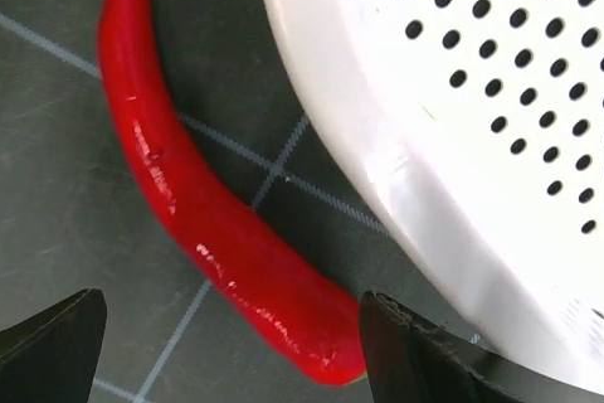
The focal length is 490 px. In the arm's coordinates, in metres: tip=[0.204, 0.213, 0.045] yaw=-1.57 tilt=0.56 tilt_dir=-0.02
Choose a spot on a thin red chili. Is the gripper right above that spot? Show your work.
Thin red chili: at (300, 311)
Where the gripper would land: (229, 289)
Offset right in the image: about 0.022 m
Offset up in the image: about -0.007 m
Image right, in the arm's axes = (cos(yaw), sin(yaw)) = (cos(-1.57), sin(-1.57)) = (0.001, -1.000)
Image up, in the arm's axes = (-sin(yaw), cos(yaw)) = (1.000, 0.001)
Move = offset right * image right + offset up * image up = 0.022 * (0.001, -1.000) + (-0.007) * (1.000, 0.001) = (-0.007, -0.022) m
Target = tip + move = (0.204, 0.213) + (-0.007, -0.022) = (0.197, 0.191) m
Distance to move = sqrt((-0.007)^2 + (-0.022)^2) = 0.023 m
Lined up (within 0.02 m)? 0.023 >= 0.02, so no
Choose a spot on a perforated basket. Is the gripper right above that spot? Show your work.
Perforated basket: at (464, 73)
Where the gripper would land: (229, 289)
Offset right in the image: about 0.074 m
Offset up in the image: about 0.067 m
Image right, in the arm's axes = (cos(yaw), sin(yaw)) = (cos(-1.57), sin(-1.57)) = (0.001, -1.000)
Image up, in the arm's axes = (-sin(yaw), cos(yaw)) = (1.000, 0.001)
Move = offset right * image right + offset up * image up = 0.074 * (0.001, -1.000) + 0.067 * (1.000, 0.001) = (0.067, -0.074) m
Target = tip + move = (0.204, 0.213) + (0.067, -0.074) = (0.271, 0.139) m
Distance to move = sqrt(0.067^2 + (-0.074)^2) = 0.100 m
Lined up (within 0.02 m)? 0.100 >= 0.02, so no
